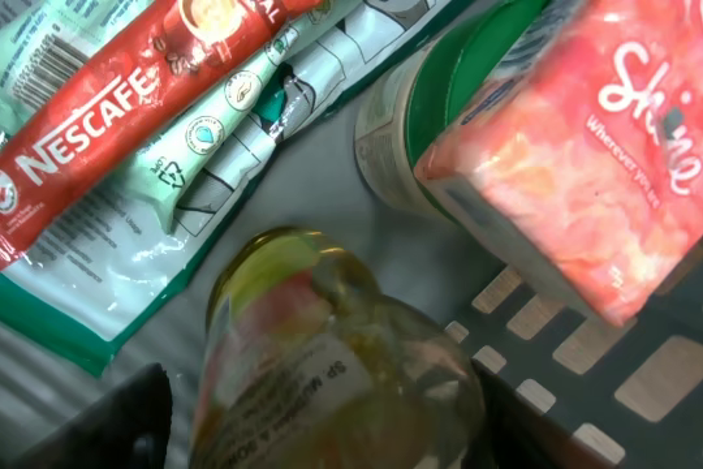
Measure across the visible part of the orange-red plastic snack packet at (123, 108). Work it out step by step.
Actual size ≈ 2.6 cm
Edges: (88, 62), (146, 137)
Size in pixels = sqrt((146 - 88)^2 + (137 - 62)^2) = 95 px
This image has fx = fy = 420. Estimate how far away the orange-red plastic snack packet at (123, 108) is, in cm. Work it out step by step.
Depth = focal length * actual size / size in pixels = 420 * 2.6 / 95 = 11.5 cm
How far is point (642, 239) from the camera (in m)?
0.082
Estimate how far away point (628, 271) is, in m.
0.083
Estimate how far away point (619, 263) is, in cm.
8.2
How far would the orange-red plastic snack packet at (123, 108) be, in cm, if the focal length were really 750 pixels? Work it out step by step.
Depth = focal length * actual size / size in pixels = 750 * 2.6 / 95 = 20.5 cm
